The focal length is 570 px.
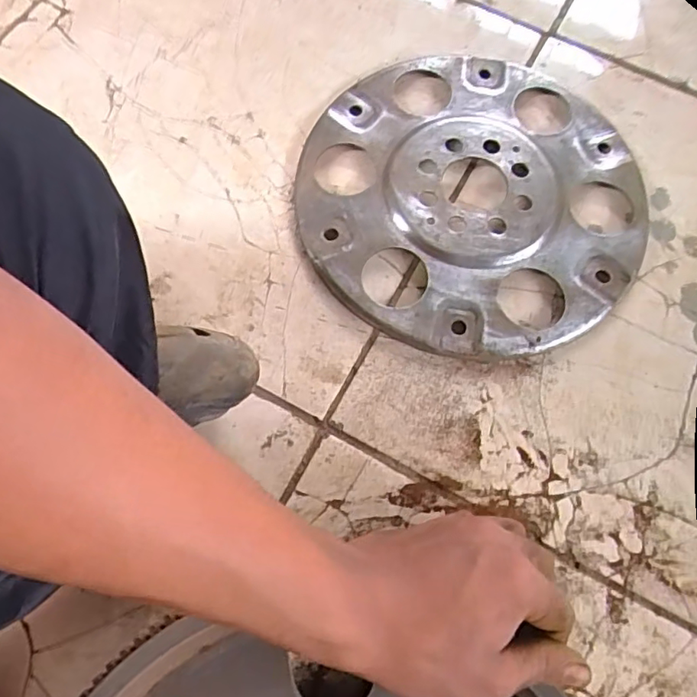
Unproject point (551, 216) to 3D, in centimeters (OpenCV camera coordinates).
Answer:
(14.8, -9.6, 41.4)

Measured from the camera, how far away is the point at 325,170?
1.451ft

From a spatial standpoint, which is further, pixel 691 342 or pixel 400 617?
pixel 691 342

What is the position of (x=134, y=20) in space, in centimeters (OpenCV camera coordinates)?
(-19.1, -29.3, 50.6)

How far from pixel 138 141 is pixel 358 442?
0.948 ft

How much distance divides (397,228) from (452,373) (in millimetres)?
113

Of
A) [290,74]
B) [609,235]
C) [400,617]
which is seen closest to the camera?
[400,617]

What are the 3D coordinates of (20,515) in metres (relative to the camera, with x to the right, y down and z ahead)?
(-0.094, 0.048, 0.163)

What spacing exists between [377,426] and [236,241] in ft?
0.576

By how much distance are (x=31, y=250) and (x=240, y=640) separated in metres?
0.232

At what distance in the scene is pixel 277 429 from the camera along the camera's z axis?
38.2cm

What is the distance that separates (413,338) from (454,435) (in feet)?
0.232

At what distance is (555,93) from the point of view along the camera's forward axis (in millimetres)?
450

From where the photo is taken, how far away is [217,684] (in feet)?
1.019

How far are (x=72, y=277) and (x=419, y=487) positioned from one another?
0.243 meters

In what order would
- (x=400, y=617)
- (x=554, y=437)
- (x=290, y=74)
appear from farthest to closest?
(x=290, y=74)
(x=554, y=437)
(x=400, y=617)

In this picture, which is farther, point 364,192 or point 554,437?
point 364,192

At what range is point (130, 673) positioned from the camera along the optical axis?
0.288 meters

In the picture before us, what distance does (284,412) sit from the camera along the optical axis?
38.7 centimetres

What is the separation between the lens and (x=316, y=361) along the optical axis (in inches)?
15.64

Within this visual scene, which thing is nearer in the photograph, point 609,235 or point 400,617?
point 400,617

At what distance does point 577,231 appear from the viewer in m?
0.415

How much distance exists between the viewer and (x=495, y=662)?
0.254 m
